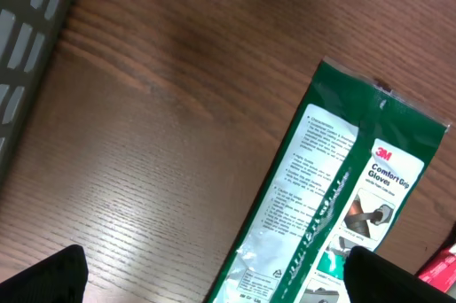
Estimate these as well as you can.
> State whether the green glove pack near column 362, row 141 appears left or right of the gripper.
right
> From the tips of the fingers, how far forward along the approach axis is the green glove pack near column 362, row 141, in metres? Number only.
0.164
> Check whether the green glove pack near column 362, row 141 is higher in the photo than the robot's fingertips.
yes
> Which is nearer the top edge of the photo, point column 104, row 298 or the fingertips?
the fingertips
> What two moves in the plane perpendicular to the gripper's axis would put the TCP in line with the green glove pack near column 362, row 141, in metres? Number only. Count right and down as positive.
[0.132, 0.024]
